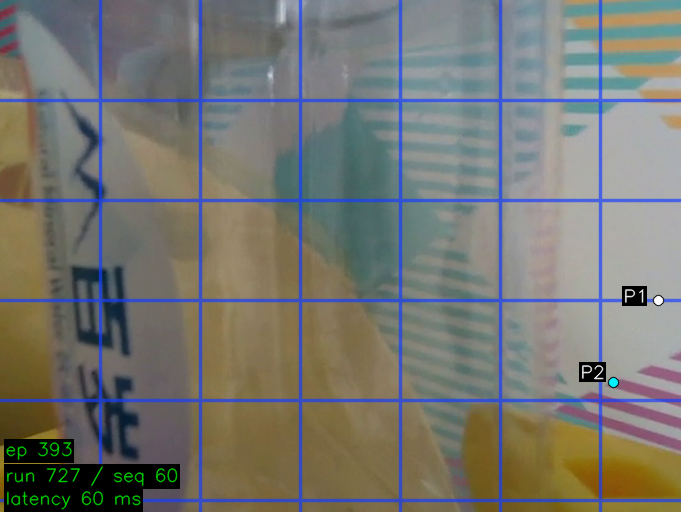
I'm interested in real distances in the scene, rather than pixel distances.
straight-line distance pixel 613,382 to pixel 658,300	1.5 in.
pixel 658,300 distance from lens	7.7 in.
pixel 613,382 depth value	8.2 in.
